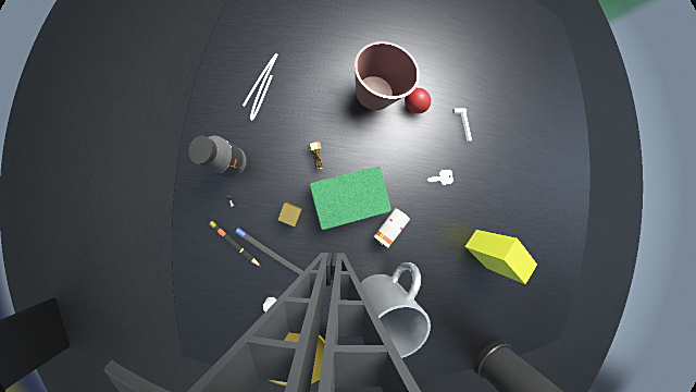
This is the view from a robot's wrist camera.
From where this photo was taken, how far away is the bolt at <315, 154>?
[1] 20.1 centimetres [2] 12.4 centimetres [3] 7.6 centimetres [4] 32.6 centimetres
[4] 32.6 centimetres
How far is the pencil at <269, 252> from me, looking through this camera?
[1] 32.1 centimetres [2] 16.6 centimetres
[1] 32.1 centimetres
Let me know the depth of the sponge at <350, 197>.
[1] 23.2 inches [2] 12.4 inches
[2] 12.4 inches
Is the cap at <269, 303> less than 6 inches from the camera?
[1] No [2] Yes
[1] No
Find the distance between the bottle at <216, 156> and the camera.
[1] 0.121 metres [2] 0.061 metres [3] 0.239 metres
[3] 0.239 metres
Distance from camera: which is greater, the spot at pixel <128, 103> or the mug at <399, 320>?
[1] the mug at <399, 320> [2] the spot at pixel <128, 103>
[2] the spot at pixel <128, 103>
